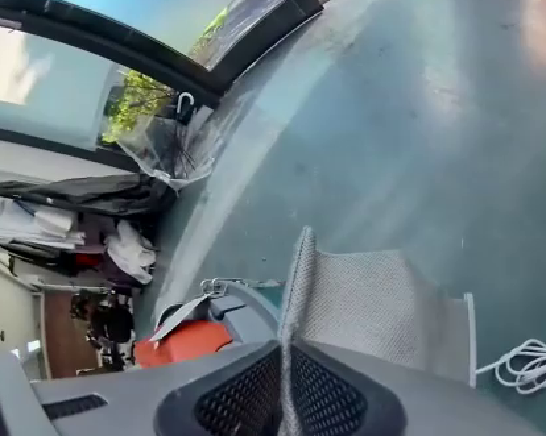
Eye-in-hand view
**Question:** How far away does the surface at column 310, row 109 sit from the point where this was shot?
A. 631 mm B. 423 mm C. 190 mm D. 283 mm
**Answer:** A

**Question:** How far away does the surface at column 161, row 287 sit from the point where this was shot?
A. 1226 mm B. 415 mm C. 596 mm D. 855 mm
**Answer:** A

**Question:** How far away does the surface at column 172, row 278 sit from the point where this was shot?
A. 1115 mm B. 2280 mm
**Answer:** A

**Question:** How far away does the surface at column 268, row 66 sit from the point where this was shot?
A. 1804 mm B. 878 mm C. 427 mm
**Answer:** B

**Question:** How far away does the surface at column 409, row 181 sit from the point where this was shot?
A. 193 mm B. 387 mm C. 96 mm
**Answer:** B

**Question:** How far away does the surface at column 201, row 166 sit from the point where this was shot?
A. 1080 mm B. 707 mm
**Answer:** A

